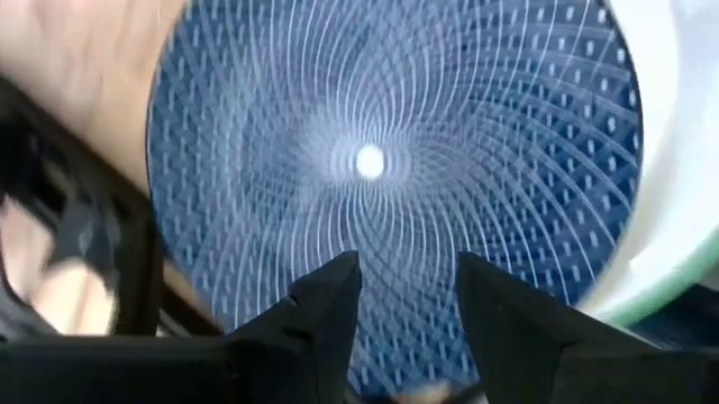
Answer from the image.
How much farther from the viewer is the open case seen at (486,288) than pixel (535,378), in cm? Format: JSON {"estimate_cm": null}
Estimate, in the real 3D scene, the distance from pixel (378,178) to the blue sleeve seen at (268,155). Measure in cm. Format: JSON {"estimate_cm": null}
Depth of pixel (39,21) from the viewer, in cm? Format: JSON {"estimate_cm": 26.3}
How far apart, point to point, are pixel (418,223) and the blue plate seen at (382,157), in cm? Format: JSON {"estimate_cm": 4.1}
